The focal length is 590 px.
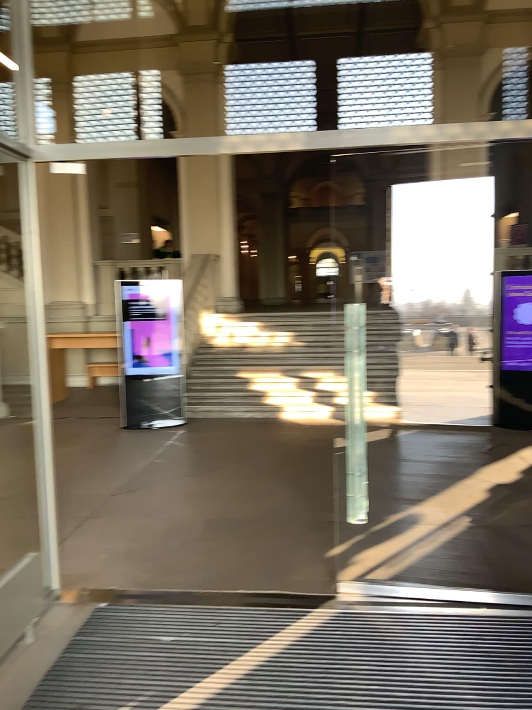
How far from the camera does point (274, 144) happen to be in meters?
2.94

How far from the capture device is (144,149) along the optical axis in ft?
9.77

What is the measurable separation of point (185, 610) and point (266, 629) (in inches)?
17.6

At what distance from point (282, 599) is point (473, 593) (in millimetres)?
981

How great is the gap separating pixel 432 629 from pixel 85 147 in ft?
9.40

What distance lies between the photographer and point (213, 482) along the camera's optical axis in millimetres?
4980

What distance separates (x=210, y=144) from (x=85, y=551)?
8.26 ft

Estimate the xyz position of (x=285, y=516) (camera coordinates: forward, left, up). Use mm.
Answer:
(4199, -147, -1201)

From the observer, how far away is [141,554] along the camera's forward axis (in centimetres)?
360

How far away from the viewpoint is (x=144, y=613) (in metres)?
2.94

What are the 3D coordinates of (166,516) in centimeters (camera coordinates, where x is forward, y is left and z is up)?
(422, 71, -121)

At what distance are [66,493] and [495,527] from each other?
125 inches

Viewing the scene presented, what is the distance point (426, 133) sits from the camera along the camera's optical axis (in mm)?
2736

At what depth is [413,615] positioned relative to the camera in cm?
286

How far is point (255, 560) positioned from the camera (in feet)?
11.4

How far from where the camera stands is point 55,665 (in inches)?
99.8

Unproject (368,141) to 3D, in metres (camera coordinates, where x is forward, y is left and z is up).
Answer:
(2.73, -0.48, 0.95)
